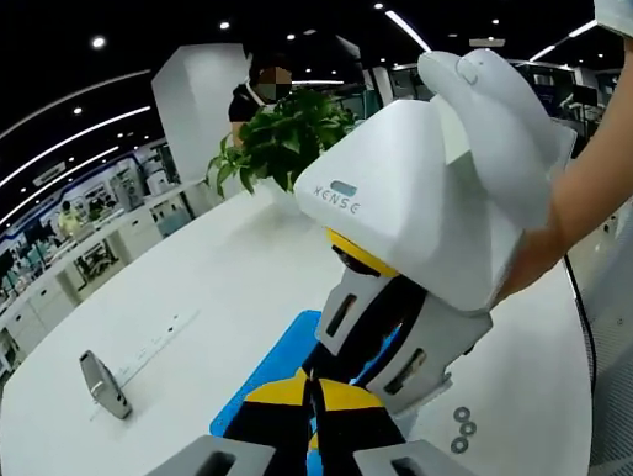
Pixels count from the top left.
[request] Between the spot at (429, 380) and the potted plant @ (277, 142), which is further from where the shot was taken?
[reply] The potted plant @ (277, 142).
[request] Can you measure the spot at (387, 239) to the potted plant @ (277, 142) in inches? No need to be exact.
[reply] 21 in.
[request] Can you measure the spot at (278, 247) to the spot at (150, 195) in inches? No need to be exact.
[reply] 135 in.
